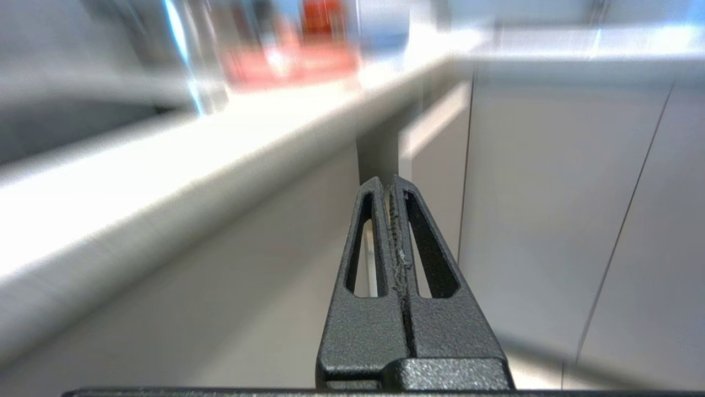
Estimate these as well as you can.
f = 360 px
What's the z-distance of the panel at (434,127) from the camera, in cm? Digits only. 61.2
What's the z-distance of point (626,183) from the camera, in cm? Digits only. 66.5
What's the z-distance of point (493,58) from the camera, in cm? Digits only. 66.0
